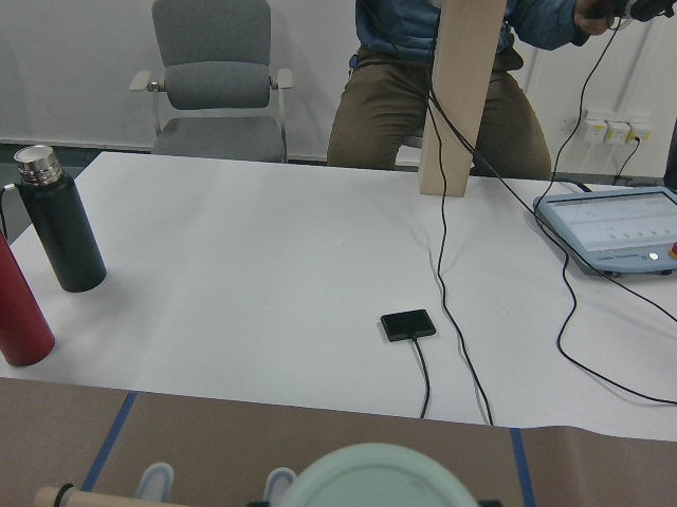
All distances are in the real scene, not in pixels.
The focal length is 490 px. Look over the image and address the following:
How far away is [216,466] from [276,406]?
83 mm

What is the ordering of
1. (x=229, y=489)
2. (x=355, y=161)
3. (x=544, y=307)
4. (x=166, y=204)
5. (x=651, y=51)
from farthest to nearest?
(x=651, y=51) > (x=355, y=161) > (x=166, y=204) > (x=544, y=307) > (x=229, y=489)

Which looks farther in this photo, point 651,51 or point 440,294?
point 651,51

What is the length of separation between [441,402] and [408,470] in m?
0.493

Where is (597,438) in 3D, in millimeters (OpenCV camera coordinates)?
(259, 184, 490)

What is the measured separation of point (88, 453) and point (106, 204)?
62.7 centimetres

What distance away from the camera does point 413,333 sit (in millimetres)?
727

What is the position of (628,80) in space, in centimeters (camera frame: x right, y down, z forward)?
(129.9, -78.3, 218.7)

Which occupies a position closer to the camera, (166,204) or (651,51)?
(166,204)

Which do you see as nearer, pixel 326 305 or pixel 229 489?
pixel 229 489

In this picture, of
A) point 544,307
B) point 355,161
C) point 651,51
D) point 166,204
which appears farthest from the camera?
point 651,51

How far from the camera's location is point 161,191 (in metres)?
1.018

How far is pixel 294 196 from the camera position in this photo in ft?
3.345

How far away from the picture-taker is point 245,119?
2.055 metres

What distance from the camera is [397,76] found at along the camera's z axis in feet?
4.082

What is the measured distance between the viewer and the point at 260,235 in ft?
2.999

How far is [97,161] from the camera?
111.2 centimetres

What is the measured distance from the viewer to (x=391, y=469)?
18.1 cm

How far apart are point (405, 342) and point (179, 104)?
66.38 inches

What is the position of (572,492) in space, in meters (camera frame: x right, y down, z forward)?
(0.216, 0.220, 0.452)

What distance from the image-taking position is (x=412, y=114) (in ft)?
4.135

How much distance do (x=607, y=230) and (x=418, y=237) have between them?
1.145 feet

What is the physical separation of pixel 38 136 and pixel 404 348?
2514 mm
